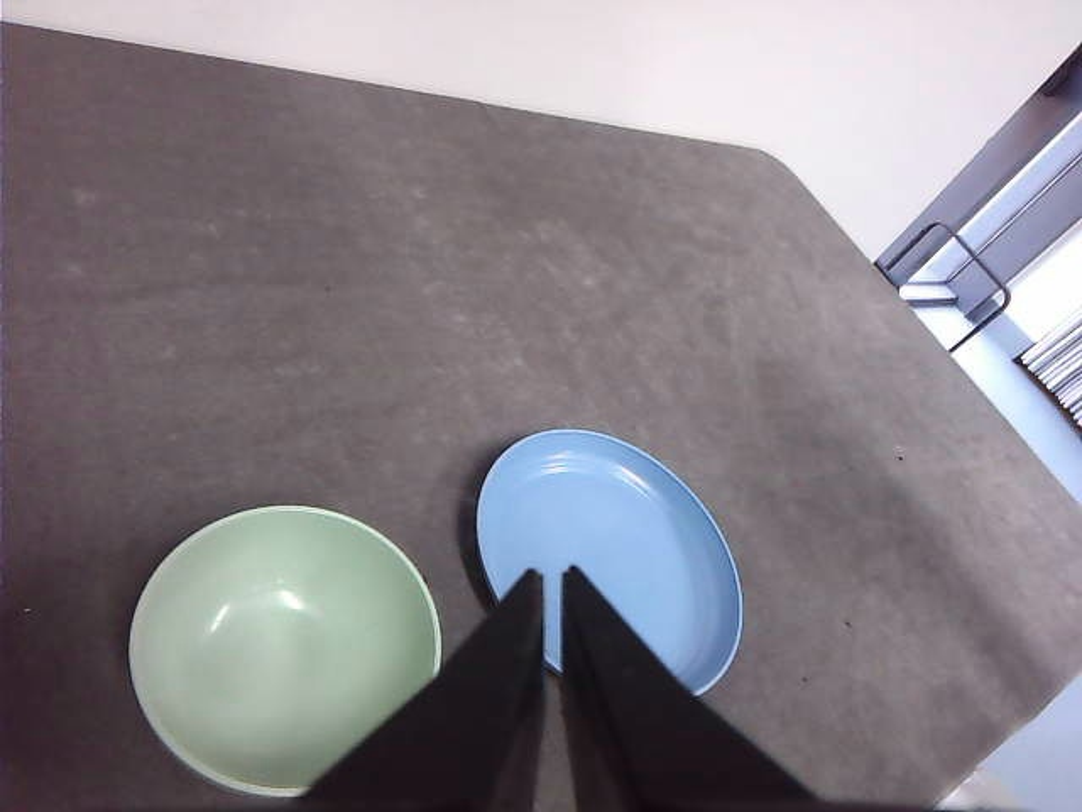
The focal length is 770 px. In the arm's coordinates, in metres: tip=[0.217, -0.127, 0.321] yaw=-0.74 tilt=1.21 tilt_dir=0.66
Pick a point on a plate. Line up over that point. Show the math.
Plate: at (607, 560)
Going straight down, the gripper lands: below the picture
Offset right in the picture ≈ 0.166 m
Offset up in the picture ≈ 0.244 m
Picture right, in the arm's axes = (cos(yaw), sin(yaw)) = (cos(-0.74), sin(-0.74)) = (0.738, -0.674)
Picture up, in the arm's axes = (-sin(yaw), cos(yaw)) = (0.674, 0.738)
Move = offset right · picture right + offset up · picture up = 0.166 · (0.738, -0.674) + 0.244 · (0.674, 0.738) = (0.287, 0.068) m
Target = tip + move = (0.217, -0.127) + (0.287, 0.068) = (0.504, -0.059) m
Distance to move = √(0.287² + 0.068²) = 0.295 m
Lined up to begin with (within 0.02 m)? 0.295 ≥ 0.02, so no
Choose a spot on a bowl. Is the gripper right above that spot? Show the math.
Bowl: at (284, 645)
Going straight down, the gripper lands: below the picture
Offset right in the picture ≈ -0.026 m
Offset up in the picture ≈ 0.136 m
Picture right, in the arm's axes = (cos(yaw), sin(yaw)) = (cos(-0.74), sin(-0.74)) = (0.738, -0.674)
Picture up, in the arm's axes = (-sin(yaw), cos(yaw)) = (0.674, 0.738)
Move = offset right · picture right + offset up · picture up = -0.026 · (0.738, -0.674) + 0.136 · (0.674, 0.738) = (0.072, 0.118) m
Target = tip + move = (0.217, -0.127) + (0.072, 0.118) = (0.289, -0.009) m
Distance to move = √(0.072² + 0.118²) = 0.138 m
Lined up (within 0.02 m)? 0.138 ≥ 0.02, so no
